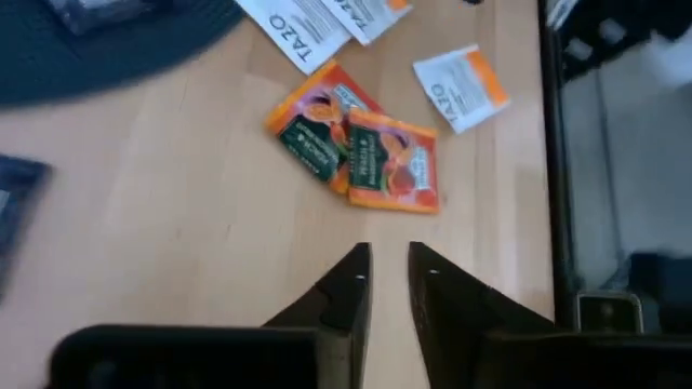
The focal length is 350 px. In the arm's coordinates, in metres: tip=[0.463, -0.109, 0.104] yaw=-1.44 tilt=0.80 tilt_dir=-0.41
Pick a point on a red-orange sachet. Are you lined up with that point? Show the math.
Red-orange sachet: pixel (393, 145)
Where the gripper would land if it went straight down: (282, 283)
Error right in the picture ≈ 0.069 m
Error up in the picture ≈ 0.096 m
Picture right, in the arm's axes = (cos(yaw), sin(yaw)) = (cos(-1.44), sin(-1.44)) = (0.130, -0.991)
Picture up, in the arm's axes = (-sin(yaw), cos(yaw)) = (0.991, 0.130)
Move = error right * picture right + error up * picture up = 0.069 * (0.130, -0.991) + 0.096 * (0.991, 0.130) = (0.104, -0.056) m
Goal = tip + move = (0.463, -0.109) + (0.104, -0.056) = (0.567, -0.165) m
Distance to move = sqrt(0.104^2 + (-0.056)^2) = 0.118 m
Lined up (within 0.02 m)? 0.118 >= 0.02, so no
